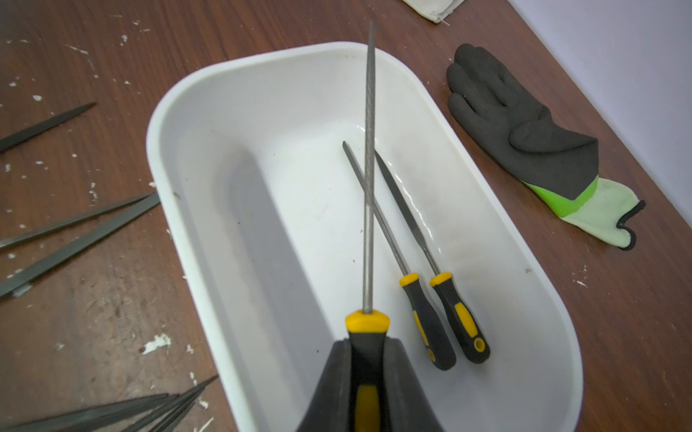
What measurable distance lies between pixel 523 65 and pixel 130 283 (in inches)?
19.20

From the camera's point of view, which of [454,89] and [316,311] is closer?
[316,311]

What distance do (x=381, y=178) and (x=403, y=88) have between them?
68 millimetres

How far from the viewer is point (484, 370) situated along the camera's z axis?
0.527ft

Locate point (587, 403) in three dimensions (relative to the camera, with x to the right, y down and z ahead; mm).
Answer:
(182, 138, 190)

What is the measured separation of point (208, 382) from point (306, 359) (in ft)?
0.190

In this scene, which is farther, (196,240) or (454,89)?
(454,89)

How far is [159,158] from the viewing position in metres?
0.118

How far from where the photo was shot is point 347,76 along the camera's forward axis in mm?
181

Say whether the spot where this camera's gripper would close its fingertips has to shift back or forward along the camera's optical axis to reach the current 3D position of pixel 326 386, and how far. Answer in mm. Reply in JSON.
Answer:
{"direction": "back", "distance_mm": 33}

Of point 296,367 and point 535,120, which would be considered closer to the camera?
point 296,367

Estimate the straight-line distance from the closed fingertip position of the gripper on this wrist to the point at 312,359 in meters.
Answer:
0.077

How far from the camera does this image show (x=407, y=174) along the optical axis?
19.4 centimetres

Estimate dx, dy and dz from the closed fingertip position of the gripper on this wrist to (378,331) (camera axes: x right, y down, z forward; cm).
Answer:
(0.7, -1.4, -1.1)

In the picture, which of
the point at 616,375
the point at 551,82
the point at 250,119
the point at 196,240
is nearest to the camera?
the point at 196,240

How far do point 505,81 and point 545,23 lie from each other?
17.7 centimetres

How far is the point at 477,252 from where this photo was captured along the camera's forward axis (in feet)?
0.535

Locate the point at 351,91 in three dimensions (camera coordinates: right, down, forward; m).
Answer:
(-0.003, -0.091, 0.190)

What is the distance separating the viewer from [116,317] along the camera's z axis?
14.7cm

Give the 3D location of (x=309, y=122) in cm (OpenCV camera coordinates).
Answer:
(-3.8, -7.2, 20.0)

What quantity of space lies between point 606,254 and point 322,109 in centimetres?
31.2

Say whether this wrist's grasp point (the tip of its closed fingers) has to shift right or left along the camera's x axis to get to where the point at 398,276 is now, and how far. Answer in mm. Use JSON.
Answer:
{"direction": "right", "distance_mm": 33}

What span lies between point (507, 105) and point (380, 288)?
0.238 m

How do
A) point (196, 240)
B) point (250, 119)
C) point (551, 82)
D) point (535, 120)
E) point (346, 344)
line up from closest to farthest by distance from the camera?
1. point (346, 344)
2. point (196, 240)
3. point (250, 119)
4. point (535, 120)
5. point (551, 82)

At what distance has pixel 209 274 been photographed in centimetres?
11.3

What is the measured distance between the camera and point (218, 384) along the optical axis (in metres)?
0.145

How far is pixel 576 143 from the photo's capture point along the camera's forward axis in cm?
26.1
